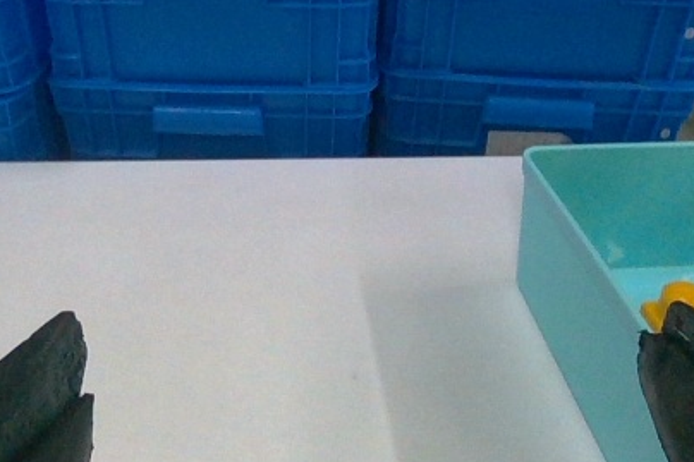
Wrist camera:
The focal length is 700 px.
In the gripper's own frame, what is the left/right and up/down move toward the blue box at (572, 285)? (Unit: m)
Right by 0.135 m; down by 0.183 m.
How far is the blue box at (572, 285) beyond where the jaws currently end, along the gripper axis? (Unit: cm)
22.7 cm.
